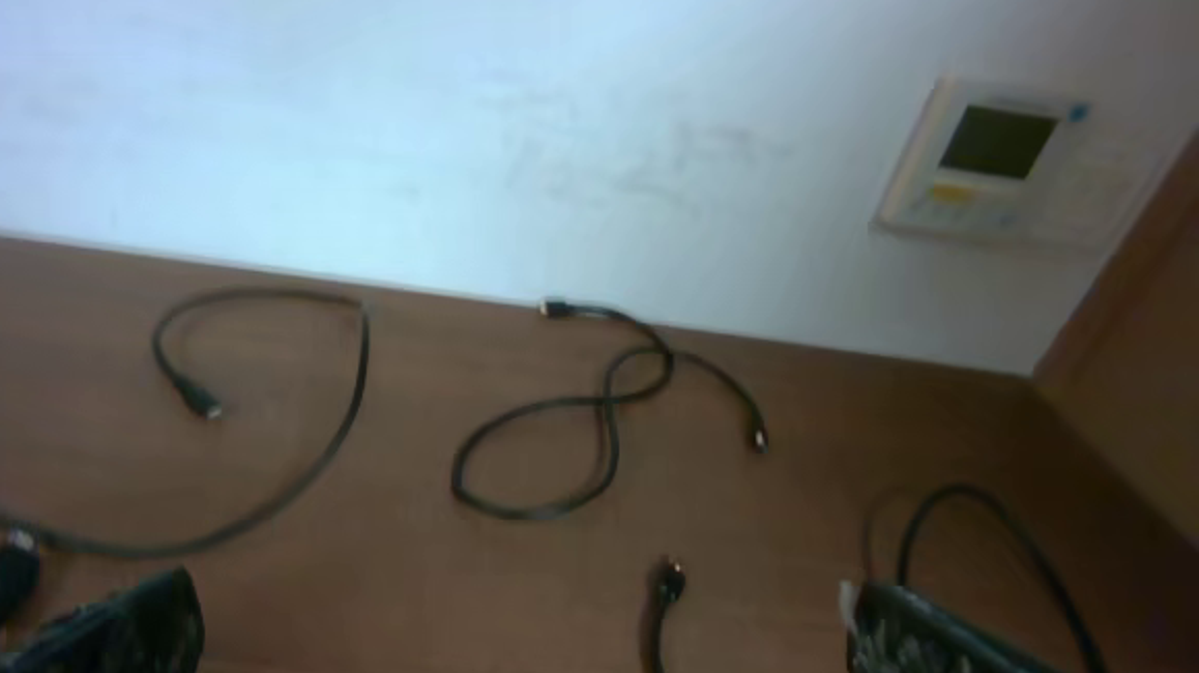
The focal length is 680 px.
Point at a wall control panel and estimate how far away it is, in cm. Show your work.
Position in the image: (997, 158)
Endpoints: (1008, 240), (1024, 89)
Size in the image = √((1024 − 1008)² + (240 − 89)²) = 152 px
Physical size ≈ 13.2 cm
Depth = focal length × physical size ÷ size in the image = 680 × 13.2 ÷ 152 = 59.1 cm
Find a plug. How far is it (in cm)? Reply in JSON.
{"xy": [667, 580], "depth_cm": 39.9}
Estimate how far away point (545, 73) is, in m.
0.539
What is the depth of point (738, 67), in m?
0.535
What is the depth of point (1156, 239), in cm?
59.4
